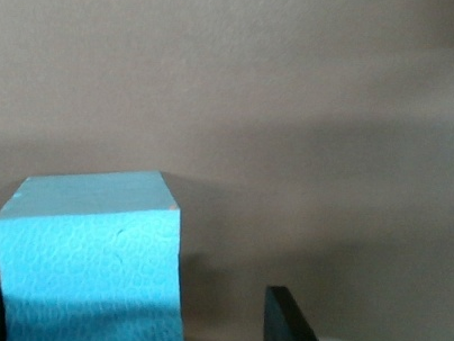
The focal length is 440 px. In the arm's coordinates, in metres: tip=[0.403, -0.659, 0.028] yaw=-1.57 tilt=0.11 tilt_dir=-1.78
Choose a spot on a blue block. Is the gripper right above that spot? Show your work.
Blue block: at (92, 278)
Going straight down, the gripper lands at: (138, 308)
Offset right in the image ≈ -0.015 m
Offset up in the image ≈ 0.022 m
Image right, in the arm's axes = (cos(yaw), sin(yaw)) = (cos(-1.57), sin(-1.57)) = (0.001, -1.000)
Image up, in the arm's axes = (-sin(yaw), cos(yaw)) = (1.000, 0.001)
Move = offset right * image right + offset up * image up = -0.015 * (0.001, -1.000) + 0.022 * (1.000, 0.001) = (0.022, 0.015) m
New position = tip + move = (0.403, -0.659) + (0.022, 0.015) = (0.425, -0.644) m
Length of the move = sqrt(0.022^2 + 0.015^2) = 0.027 m
Lined up (within 0.02 m)? 0.027 >= 0.02, so no
